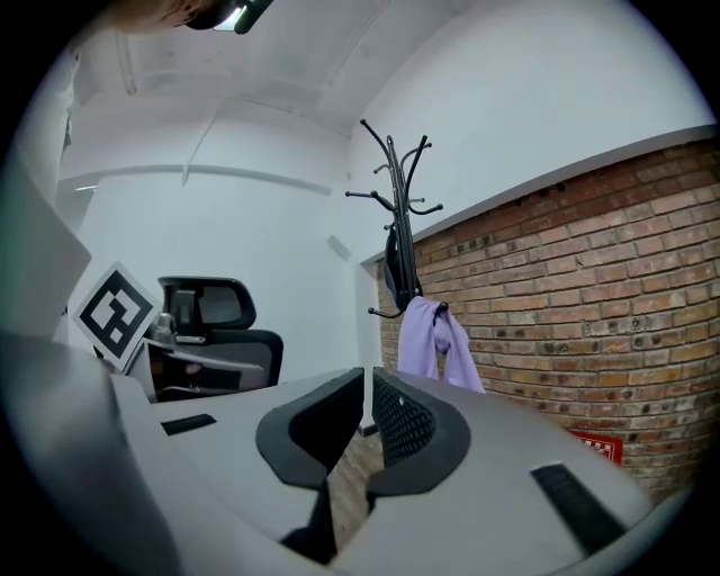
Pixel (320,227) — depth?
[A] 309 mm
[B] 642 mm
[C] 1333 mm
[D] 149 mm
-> [C] 1333 mm
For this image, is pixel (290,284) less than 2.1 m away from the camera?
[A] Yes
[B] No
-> [A] Yes
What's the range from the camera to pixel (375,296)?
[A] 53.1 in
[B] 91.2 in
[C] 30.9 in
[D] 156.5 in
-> [A] 53.1 in
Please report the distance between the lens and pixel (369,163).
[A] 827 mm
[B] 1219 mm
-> [B] 1219 mm
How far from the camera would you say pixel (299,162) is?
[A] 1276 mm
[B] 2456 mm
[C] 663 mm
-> [A] 1276 mm
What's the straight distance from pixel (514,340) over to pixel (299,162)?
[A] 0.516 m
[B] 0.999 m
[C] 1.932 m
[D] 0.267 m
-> [C] 1.932 m
